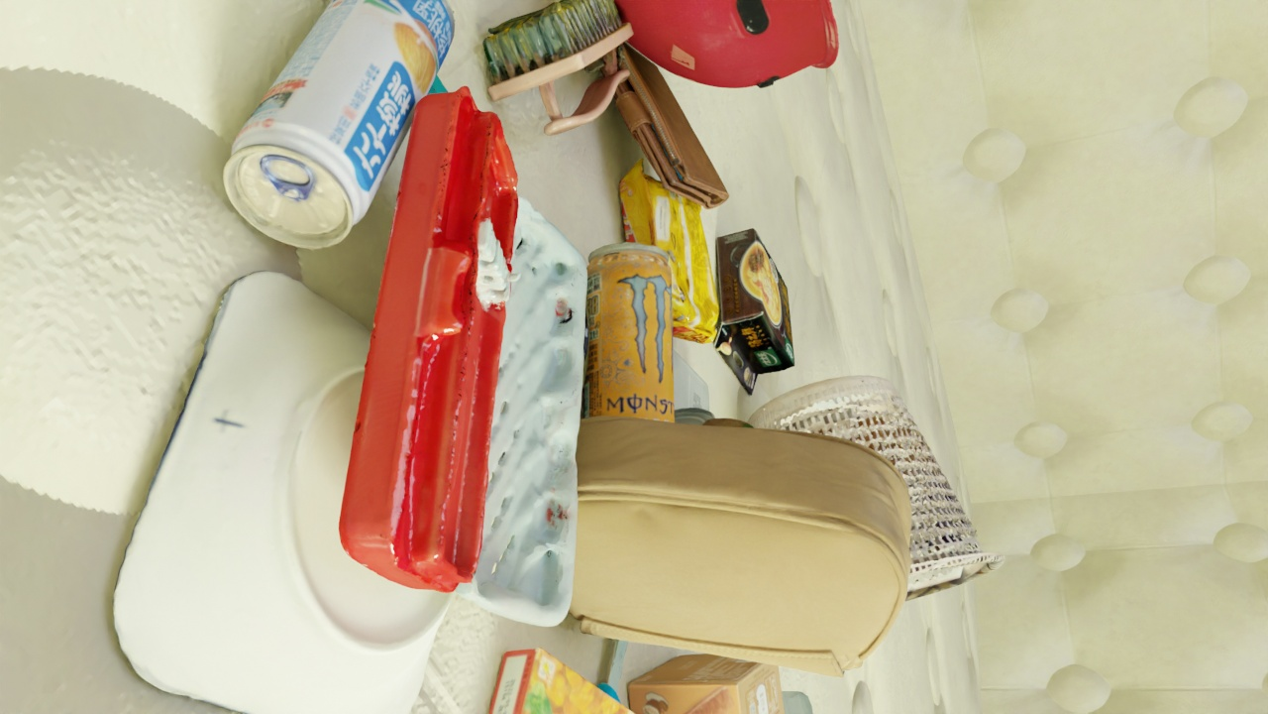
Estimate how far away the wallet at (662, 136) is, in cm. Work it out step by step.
Endpoints: (615, 48), (705, 207)
Real size: about 14.1 cm
Size in pixels = sqrt((705 - 615)^2 + (207 - 48)^2) = 183 px
Focal length: about 910 px
Distance from the camera = focal length * real size / size in pixels = 910 * 14.1 / 183 = 70.1 cm
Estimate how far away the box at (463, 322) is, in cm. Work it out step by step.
Endpoints: (467, 87), (429, 591)
Real size: about 22.0 cm
Size in pixels = sqrt((467 - 429)^2 + (591 - 87)^2) = 505 px
Distance from the camera = focal length * real size / size in pixels = 910 * 22.0 / 505 = 39.6 cm
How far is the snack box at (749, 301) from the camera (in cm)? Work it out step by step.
Endpoints: (736, 232), (752, 393)
Real size: about 16.2 cm
Size in pixels = sqrt((752 - 736)^2 + (393 - 232)^2) = 162 px
Distance from the camera = focal length * real size / size in pixels = 910 * 16.2 / 162 = 91.0 cm
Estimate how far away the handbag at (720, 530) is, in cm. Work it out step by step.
Endpoints: (574, 556), (910, 554)
Real size: about 18.4 cm
Size in pixels = sqrt((910 - 574)^2 + (556 - 554)^2) = 336 px
Distance from the camera = focal length * real size / size in pixels = 910 * 18.4 / 336 = 49.8 cm
